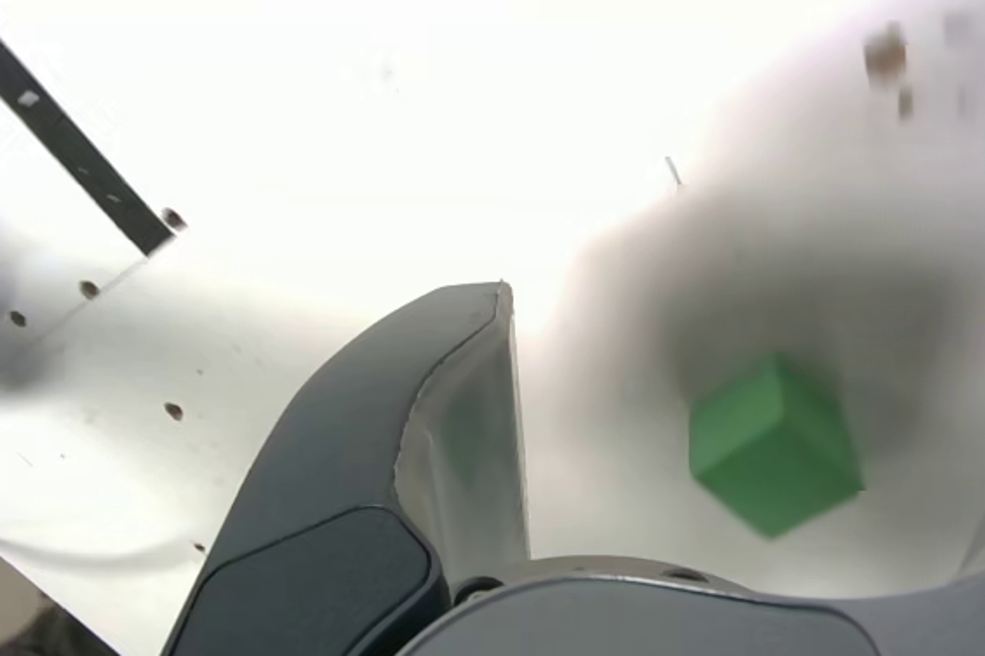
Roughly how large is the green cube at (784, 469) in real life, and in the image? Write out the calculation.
Real size ≈ 5.3 cm
Edge pixels: (729, 383), (815, 516)
Size in pixels = √((815 - 729)² + (516 - 383)²) = 158 px
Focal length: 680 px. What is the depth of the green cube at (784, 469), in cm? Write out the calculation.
Distance from the camera = focal length × real size / size in pixels = 680 × 5.3 / 158 = 22.8 cm
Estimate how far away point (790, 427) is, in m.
0.211
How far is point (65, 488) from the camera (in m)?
0.380
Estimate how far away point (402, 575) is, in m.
0.067
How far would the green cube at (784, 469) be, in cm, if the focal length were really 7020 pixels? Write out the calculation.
Distance from the camera = focal length × real size / size in pixels = 7020 × 5.3 / 158 = 235.5 cm
